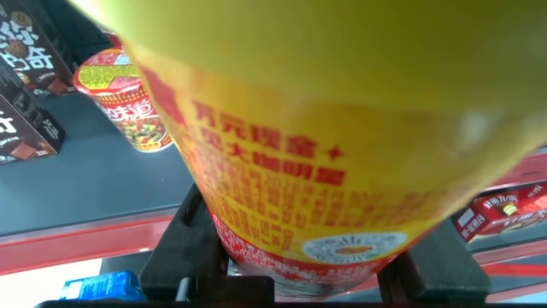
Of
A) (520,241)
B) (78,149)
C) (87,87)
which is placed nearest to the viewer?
(87,87)

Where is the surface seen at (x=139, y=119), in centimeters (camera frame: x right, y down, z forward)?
(-14.4, -4.3, 30.2)

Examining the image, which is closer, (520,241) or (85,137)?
(85,137)

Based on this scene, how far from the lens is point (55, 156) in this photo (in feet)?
1.168

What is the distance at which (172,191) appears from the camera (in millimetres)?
317

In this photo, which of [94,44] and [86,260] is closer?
[86,260]

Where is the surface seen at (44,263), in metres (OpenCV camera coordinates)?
(-0.248, 0.114, 0.302)

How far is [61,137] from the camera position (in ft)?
1.211

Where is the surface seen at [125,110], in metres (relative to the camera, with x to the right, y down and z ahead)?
(-0.153, -0.050, 0.289)

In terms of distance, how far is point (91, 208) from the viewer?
308mm

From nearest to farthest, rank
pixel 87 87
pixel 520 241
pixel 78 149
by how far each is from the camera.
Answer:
pixel 87 87 < pixel 78 149 < pixel 520 241

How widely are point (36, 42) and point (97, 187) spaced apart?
8.81 inches

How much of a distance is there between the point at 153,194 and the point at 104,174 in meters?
0.075

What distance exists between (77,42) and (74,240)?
1.003 ft

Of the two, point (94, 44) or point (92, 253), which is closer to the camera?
point (92, 253)

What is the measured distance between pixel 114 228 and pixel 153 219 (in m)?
0.041

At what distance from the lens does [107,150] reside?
360 mm

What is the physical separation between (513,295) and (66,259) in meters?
1.275

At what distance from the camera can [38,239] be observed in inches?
11.40

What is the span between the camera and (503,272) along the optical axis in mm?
941

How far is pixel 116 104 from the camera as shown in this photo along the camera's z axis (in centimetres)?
28.0

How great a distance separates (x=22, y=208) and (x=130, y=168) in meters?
0.118

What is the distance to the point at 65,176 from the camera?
33.6cm
